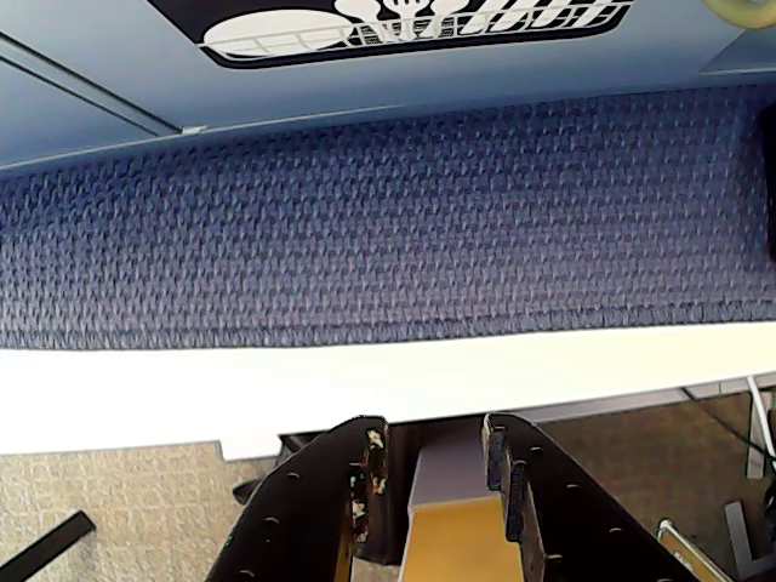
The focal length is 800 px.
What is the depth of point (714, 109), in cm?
25.0
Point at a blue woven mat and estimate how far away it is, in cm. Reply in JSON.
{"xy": [389, 217], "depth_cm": 25.7}
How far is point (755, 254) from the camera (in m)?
0.255
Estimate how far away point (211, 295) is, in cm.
26.0
